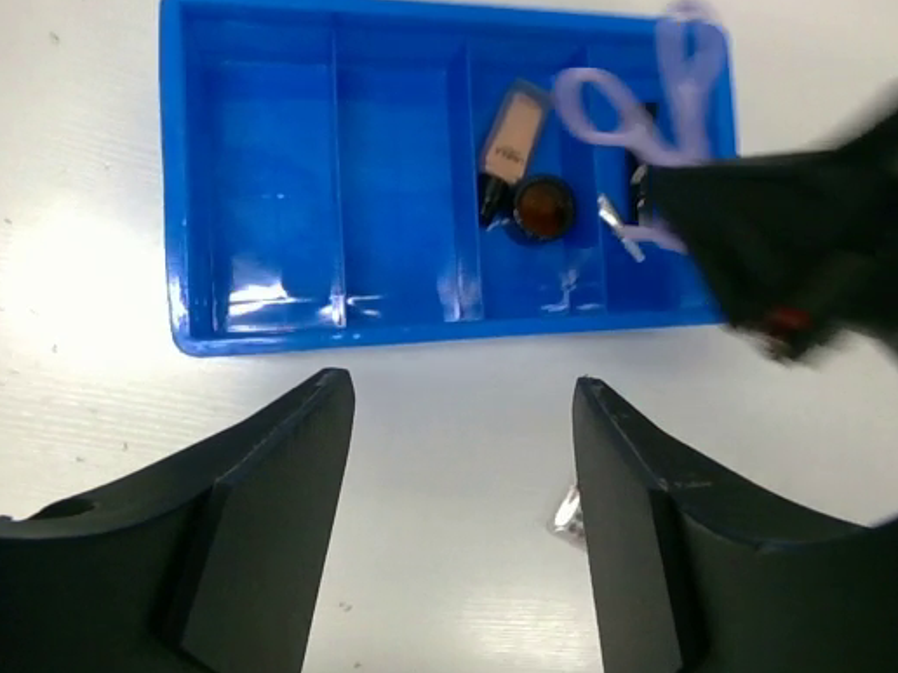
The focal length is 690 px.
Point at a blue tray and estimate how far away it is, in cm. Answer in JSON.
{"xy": [324, 120], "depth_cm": 45.6}
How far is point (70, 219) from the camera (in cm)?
41.5
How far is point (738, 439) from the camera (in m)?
0.533
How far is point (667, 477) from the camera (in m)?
0.088
